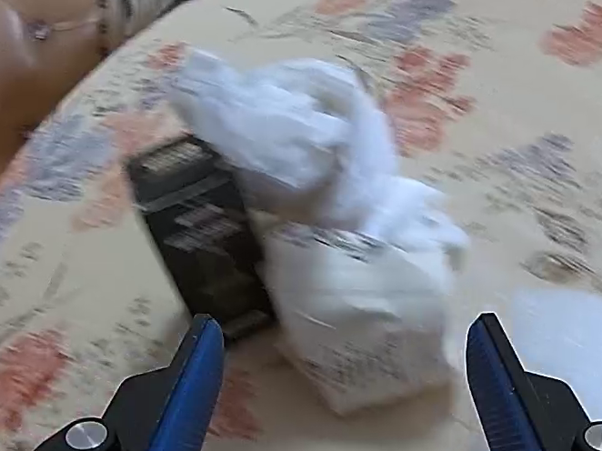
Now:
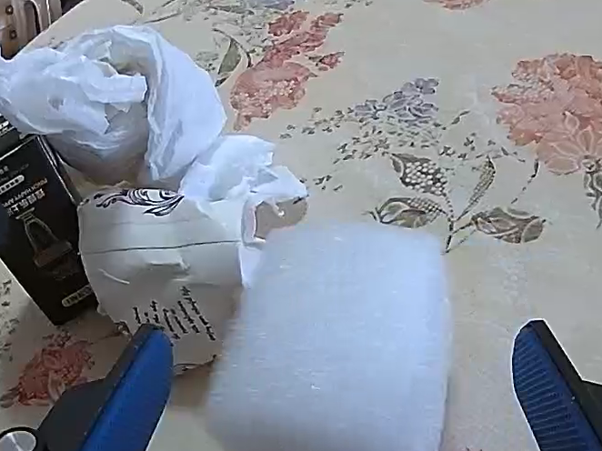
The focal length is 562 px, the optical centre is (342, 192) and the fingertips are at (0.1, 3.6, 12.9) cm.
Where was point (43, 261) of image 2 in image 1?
[216, 290]
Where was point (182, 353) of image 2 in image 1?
[368, 393]
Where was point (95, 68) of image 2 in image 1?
[309, 107]
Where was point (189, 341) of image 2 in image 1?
[379, 383]
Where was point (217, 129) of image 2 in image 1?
[388, 171]
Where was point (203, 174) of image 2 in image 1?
[384, 217]
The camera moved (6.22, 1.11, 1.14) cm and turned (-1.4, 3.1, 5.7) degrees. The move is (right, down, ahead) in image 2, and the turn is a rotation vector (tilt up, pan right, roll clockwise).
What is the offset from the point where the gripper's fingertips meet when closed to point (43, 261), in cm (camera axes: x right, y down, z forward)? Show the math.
Same point in image 1: (216, 290)
Lens distortion: too large to triangulate
Depth ≈ 20.1 cm
Right of the camera ≈ -12.0 cm
Down from the camera ≈ 2.8 cm
From the fingertips = (right, down, depth) - fingertips = (-12.0, 2.8, 20.1) - (0.1, 3.6, 12.9) = (-12.1, -0.8, 7.2) cm
Between the fingers? no
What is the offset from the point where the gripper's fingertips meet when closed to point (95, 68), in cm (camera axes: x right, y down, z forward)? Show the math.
Same point in image 1: (309, 107)
Lens distortion: too large to triangulate
Depth ≈ 18.5 cm
Right of the camera ≈ -8.9 cm
Down from the camera ≈ -4.4 cm
From the fingertips = (right, down, depth) - fingertips = (-8.9, -4.4, 18.5) - (0.1, 3.6, 12.9) = (-9.0, -8.0, 5.6) cm
Between the fingers? no
